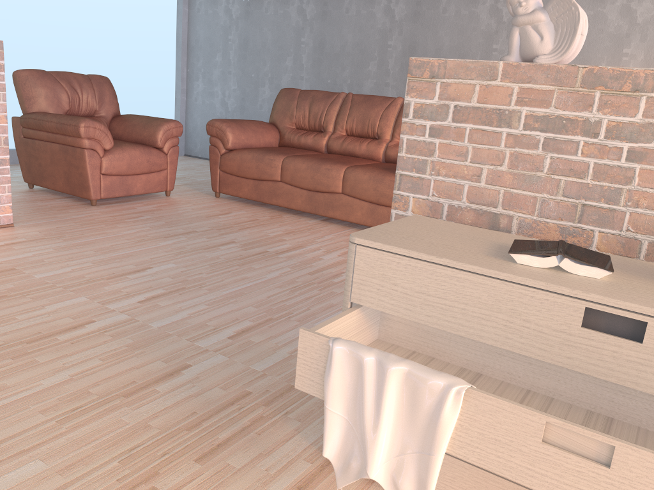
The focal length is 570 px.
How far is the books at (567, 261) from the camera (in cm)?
125.3
